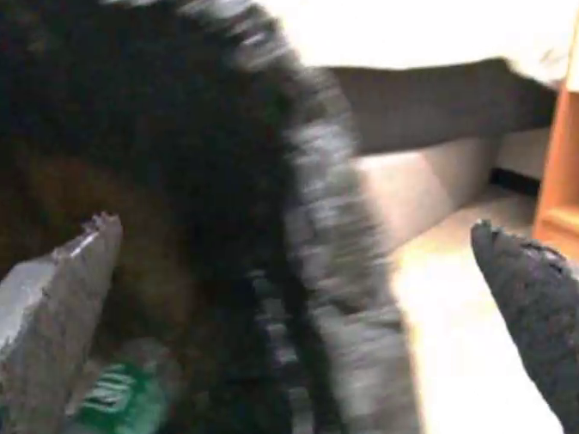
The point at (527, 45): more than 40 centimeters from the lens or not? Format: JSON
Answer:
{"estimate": true}
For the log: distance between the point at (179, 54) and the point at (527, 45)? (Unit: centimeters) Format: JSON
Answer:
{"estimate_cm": 89.3}
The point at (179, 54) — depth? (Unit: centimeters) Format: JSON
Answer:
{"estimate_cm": 18.8}
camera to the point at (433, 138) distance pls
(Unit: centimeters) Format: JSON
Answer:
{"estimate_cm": 90.3}
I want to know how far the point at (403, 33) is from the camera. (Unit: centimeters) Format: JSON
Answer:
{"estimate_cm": 71.8}
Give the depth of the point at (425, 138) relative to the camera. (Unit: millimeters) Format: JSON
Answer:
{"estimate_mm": 890}
